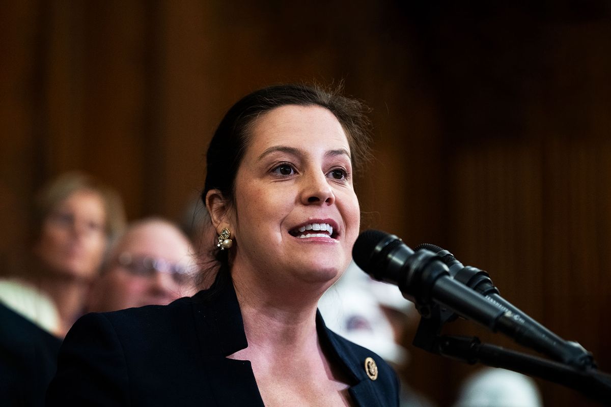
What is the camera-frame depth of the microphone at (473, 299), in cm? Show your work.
Opposite edges: (352, 251), (589, 353)
Actual span across the line of sight ≈ 22.4 cm
Span in pixels = √((589 − 352)² + (353 − 251)²) = 258 px
Focal length ≈ 3420 px
Distance = focal length × actual span / span in pixels = 3420 × 22.4 / 258 = 296.9 cm
